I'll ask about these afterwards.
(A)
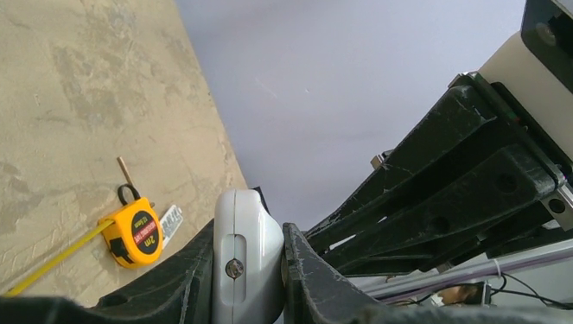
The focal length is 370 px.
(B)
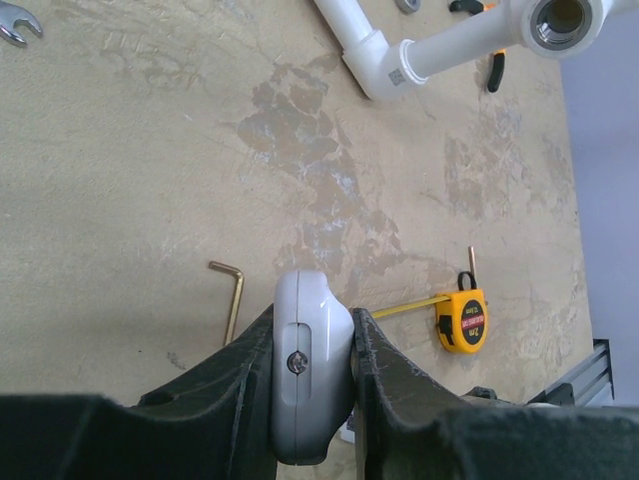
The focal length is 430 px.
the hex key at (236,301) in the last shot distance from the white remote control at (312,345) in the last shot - 145 millimetres
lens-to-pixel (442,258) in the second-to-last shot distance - 192 millimetres
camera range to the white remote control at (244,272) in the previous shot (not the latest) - 102 millimetres
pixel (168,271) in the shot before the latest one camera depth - 90 millimetres
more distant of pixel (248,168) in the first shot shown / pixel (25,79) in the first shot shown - pixel (248,168) in the first shot shown
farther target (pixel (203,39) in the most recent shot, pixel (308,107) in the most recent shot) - pixel (308,107) in the most recent shot
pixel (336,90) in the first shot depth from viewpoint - 723 millimetres
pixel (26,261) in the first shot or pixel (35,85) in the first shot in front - pixel (26,261) in the first shot
